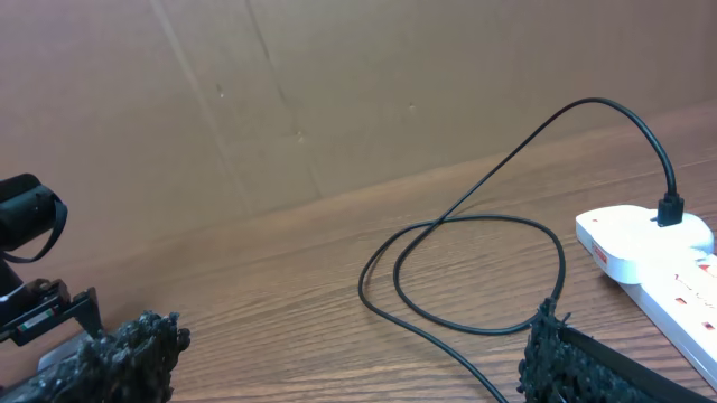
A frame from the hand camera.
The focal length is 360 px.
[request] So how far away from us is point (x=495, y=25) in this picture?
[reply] 52 cm
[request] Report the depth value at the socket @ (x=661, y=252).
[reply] 26 cm
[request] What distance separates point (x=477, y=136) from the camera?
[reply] 59 cm
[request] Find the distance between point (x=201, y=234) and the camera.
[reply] 69 cm
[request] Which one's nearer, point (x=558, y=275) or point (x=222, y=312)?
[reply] point (x=558, y=275)
